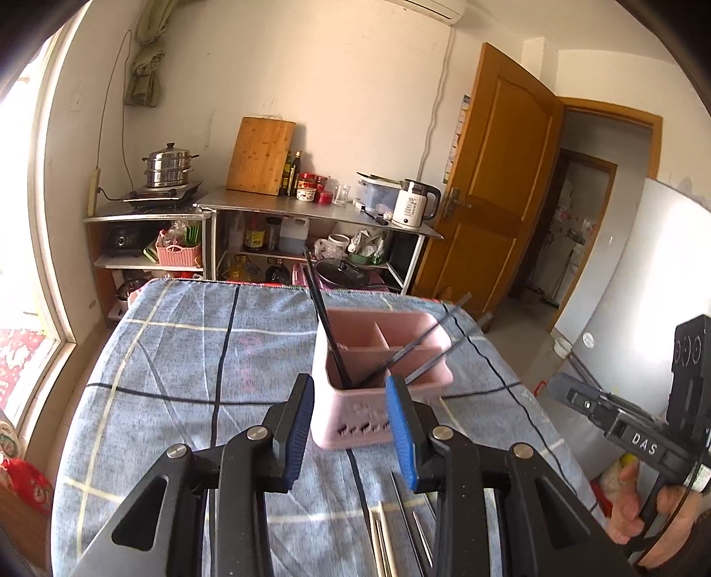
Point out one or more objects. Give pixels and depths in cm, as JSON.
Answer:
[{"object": "wooden door", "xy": [498, 178], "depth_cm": 130.2}, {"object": "pink divided utensil holder", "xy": [378, 360], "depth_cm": 29.8}, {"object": "metal rack", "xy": [311, 212], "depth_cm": 119.2}, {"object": "blue checked tablecloth", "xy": [178, 355], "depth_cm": 35.4}]

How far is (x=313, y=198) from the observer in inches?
56.44

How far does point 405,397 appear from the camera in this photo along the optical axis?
0.336ft

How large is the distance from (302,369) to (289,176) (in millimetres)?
1321

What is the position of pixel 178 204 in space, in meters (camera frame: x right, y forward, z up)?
(-0.803, 1.004, 0.491)

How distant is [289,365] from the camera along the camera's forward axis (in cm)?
40.0

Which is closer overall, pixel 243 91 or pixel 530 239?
pixel 243 91

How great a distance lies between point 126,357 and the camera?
311 millimetres

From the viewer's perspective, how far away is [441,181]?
1624mm

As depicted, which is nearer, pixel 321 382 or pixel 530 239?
pixel 321 382

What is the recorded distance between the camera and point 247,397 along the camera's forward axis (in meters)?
0.332

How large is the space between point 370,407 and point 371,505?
117 mm

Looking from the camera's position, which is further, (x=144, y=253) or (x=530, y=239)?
(x=530, y=239)

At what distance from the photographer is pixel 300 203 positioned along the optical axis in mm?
1331

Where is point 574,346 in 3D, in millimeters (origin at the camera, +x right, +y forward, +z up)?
(871, 806, -140)

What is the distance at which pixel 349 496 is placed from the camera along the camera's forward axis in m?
0.251

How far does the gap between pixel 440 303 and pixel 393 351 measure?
0.422 metres

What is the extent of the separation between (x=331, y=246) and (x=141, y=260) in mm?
1070
